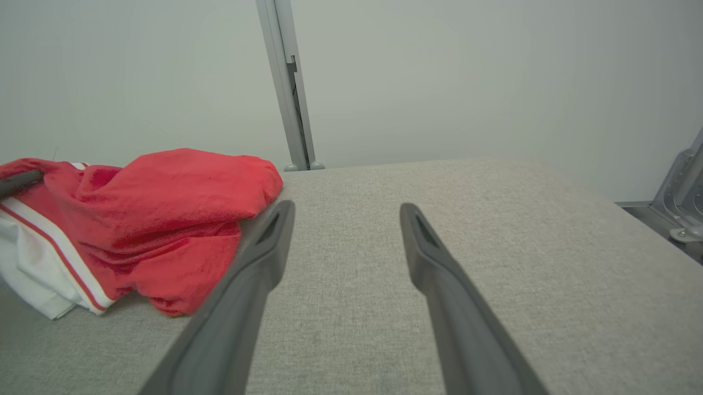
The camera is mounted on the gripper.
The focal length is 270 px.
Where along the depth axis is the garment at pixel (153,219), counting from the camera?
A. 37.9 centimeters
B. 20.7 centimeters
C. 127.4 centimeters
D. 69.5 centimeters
B.
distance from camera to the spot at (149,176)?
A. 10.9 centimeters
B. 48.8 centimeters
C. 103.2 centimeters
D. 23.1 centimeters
D.
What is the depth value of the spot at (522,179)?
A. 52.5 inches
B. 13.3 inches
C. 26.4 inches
B.
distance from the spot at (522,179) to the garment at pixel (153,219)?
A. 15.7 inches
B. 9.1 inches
A.
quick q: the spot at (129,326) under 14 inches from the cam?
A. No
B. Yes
B.
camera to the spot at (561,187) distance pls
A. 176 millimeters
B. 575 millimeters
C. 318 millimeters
C.
